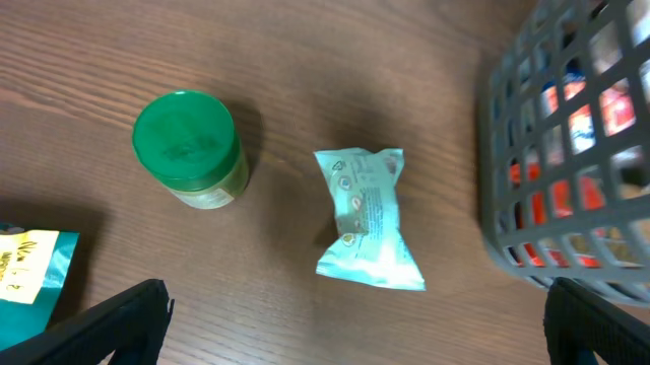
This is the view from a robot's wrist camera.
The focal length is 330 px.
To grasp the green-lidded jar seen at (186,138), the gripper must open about 63 millimeters.
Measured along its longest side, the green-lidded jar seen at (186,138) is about 94 millimeters.
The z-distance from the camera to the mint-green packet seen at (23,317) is 212 millimeters.
